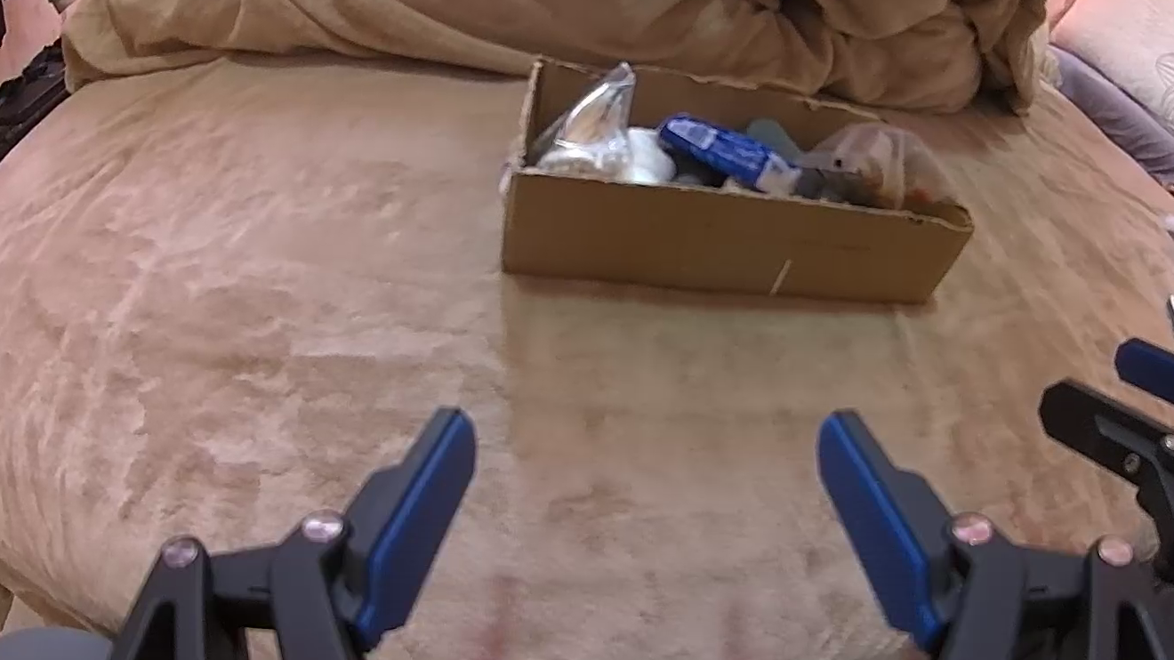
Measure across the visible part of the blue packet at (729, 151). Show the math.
Actual size ≈ 8.2 cm
Endpoints: (665, 120), (796, 184)
Size in pixels = √((796 − 665)² + (184 − 120)²) = 146 px
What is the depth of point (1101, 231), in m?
0.452
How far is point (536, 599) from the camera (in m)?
0.173
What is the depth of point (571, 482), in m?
0.204
